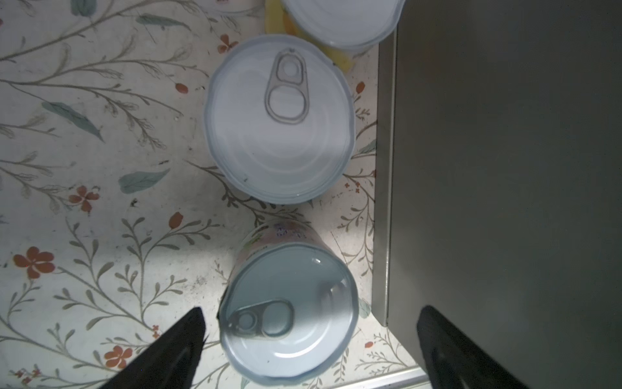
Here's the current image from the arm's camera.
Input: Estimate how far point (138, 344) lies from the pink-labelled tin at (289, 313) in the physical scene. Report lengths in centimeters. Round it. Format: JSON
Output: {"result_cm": 13}
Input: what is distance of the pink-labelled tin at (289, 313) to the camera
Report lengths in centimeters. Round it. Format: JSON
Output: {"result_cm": 11}
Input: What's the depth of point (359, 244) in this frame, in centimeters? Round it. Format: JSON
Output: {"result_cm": 19}
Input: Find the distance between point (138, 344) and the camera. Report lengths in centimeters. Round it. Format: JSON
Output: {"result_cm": 15}
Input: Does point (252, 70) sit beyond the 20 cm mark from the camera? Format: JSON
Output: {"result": false}
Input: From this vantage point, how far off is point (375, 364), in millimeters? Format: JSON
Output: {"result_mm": 202}
